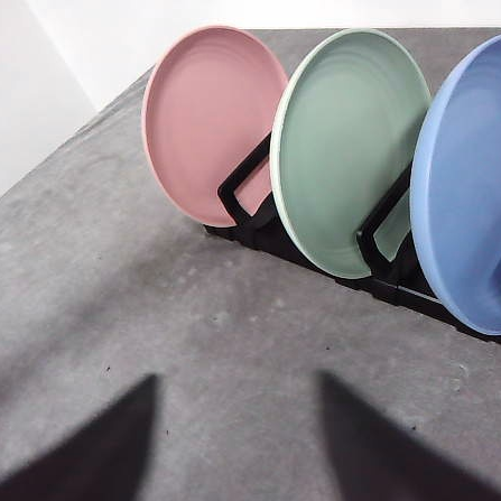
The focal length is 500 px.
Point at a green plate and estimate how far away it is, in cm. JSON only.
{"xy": [356, 95], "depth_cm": 42.6}
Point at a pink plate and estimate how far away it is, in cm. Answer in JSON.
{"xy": [215, 89], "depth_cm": 53.1}
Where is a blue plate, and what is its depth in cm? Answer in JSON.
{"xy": [497, 161], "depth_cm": 36.8}
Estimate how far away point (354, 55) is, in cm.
40.5
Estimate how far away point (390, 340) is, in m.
0.423
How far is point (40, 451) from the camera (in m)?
0.482
